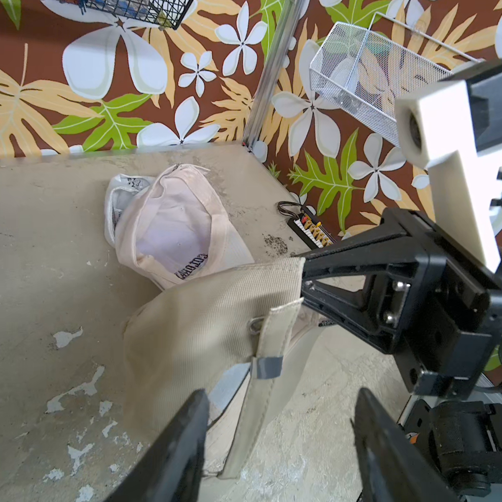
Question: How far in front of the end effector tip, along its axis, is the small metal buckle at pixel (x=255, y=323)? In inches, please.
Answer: around 2.3 in

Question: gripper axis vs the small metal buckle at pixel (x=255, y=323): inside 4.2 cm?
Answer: yes

